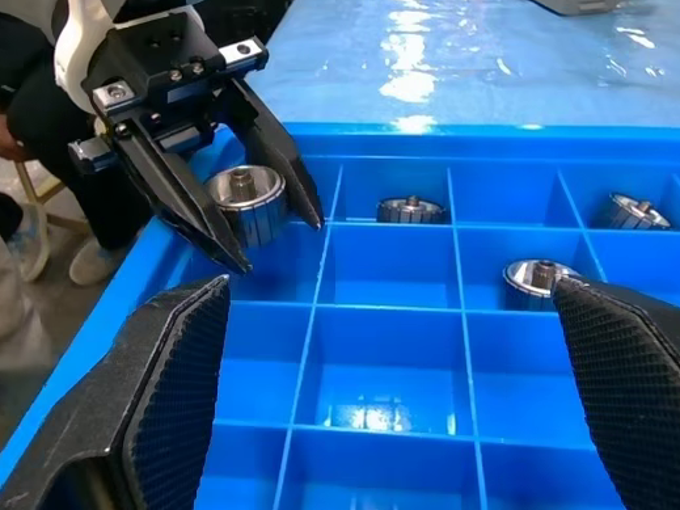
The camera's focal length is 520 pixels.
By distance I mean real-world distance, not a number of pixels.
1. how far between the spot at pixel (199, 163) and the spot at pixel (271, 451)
Somewhere around 137 millimetres.
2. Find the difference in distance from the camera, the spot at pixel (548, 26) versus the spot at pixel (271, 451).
About 393 millimetres further away.
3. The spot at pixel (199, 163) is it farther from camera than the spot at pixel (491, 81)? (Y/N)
N
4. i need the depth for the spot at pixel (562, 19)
I'd say 580 millimetres.
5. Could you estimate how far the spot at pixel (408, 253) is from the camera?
About 232 millimetres from the camera.
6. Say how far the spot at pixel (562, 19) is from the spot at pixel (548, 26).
I'd say 34 millimetres.
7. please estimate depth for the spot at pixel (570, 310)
Close to 98 millimetres.
